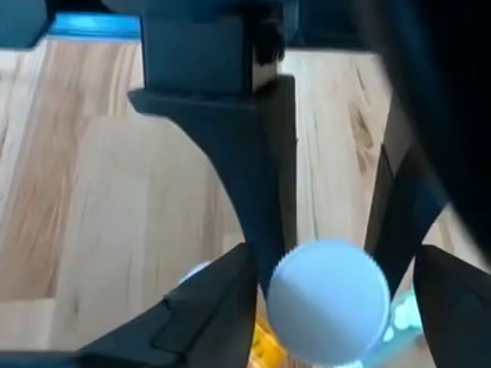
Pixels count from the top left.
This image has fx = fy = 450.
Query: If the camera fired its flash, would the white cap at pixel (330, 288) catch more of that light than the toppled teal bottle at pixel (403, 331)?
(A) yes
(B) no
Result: A
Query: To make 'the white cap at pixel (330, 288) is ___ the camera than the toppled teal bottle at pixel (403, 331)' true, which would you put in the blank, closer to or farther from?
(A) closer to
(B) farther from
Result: A
